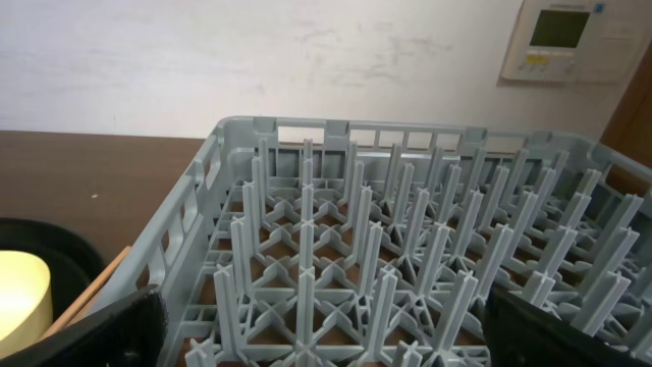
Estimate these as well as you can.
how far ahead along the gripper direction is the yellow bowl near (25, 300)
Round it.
The yellow bowl near (25, 300) is 4 inches ahead.
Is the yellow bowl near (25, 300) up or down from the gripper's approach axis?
It's down.
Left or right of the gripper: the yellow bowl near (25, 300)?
Going by the photo, left.
